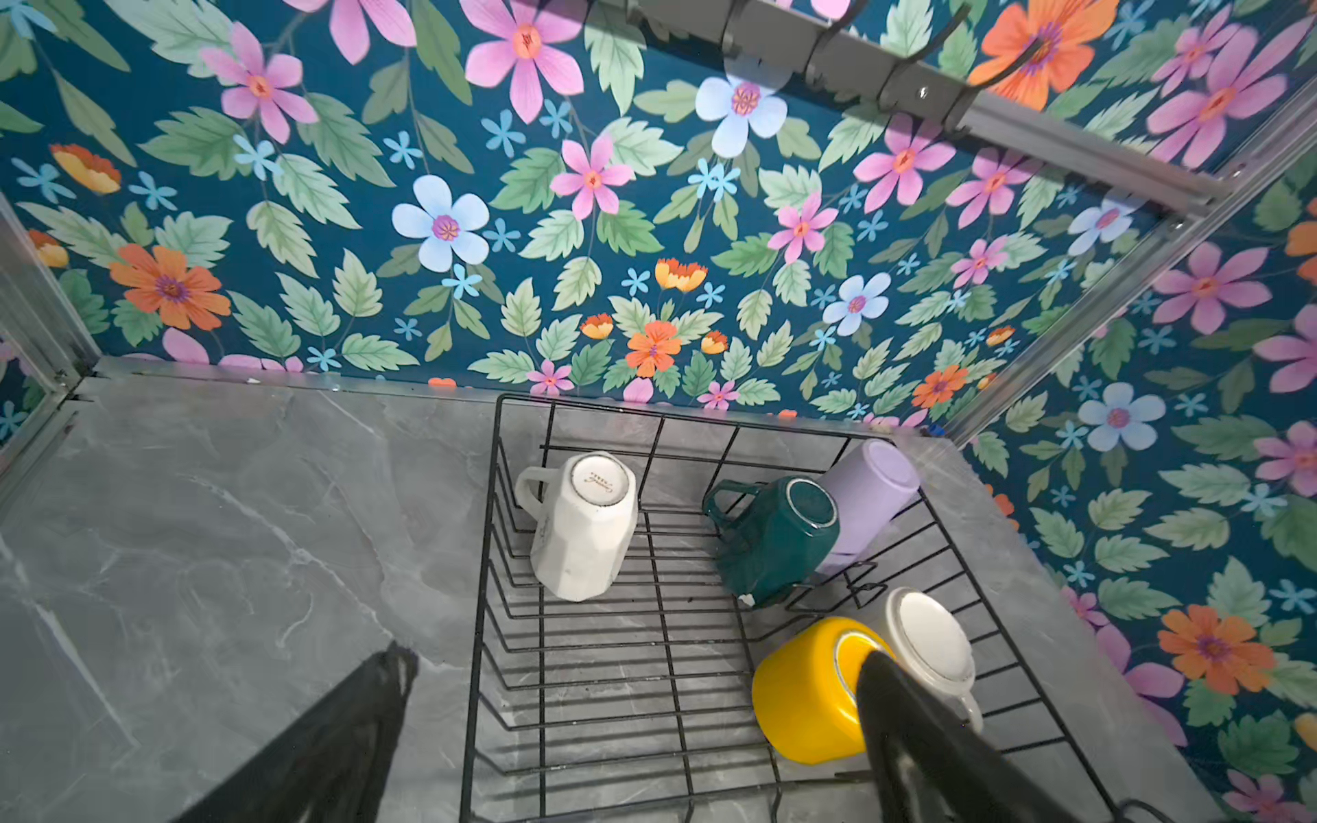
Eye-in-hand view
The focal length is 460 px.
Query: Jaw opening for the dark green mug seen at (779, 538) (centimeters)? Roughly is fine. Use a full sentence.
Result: The width across the dark green mug seen at (779, 538) works out to 11 centimetres.
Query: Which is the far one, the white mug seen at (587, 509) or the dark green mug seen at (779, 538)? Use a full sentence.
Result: Between the white mug seen at (587, 509) and the dark green mug seen at (779, 538), the greater distance from the camera belongs to the dark green mug.
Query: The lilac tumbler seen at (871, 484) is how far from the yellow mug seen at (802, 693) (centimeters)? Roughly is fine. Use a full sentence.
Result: Measured in 3D, the distance from the yellow mug seen at (802, 693) to the lilac tumbler seen at (871, 484) is 19 centimetres.
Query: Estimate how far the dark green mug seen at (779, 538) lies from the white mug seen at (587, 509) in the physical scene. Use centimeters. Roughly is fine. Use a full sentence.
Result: Going straight from the white mug seen at (587, 509) to the dark green mug seen at (779, 538) covers 17 centimetres.
